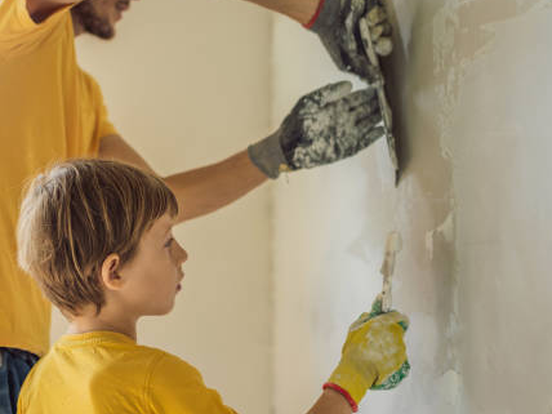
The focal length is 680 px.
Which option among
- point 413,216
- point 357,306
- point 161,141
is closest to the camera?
point 413,216

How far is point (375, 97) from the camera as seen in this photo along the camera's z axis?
1.22m

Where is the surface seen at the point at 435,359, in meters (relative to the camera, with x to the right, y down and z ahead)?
(0.24, 0.23, 1.04)

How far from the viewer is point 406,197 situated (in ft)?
3.77

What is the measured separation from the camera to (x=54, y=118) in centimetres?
127

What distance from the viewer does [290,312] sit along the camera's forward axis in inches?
75.6

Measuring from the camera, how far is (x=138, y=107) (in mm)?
2072

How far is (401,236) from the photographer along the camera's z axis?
1.17 meters

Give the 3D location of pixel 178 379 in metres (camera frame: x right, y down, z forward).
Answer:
(-0.12, 0.22, 0.86)

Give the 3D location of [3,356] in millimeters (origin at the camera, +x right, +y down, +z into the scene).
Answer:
(-462, 254, 1121)

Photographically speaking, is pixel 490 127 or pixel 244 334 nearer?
pixel 490 127

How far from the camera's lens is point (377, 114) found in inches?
48.5

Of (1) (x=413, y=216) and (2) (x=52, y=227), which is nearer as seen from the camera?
(2) (x=52, y=227)

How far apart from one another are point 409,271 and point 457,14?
42 centimetres

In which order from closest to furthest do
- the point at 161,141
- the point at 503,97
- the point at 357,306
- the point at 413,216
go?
the point at 503,97 < the point at 413,216 < the point at 357,306 < the point at 161,141

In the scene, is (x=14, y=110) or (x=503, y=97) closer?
(x=503, y=97)

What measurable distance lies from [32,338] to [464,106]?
2.68 feet

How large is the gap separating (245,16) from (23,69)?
1055 millimetres

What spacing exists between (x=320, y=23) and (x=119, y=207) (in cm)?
50

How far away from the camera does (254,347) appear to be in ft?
7.03

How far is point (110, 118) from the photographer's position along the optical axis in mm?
2047

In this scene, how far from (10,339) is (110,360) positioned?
33 centimetres

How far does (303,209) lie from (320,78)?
0.36m
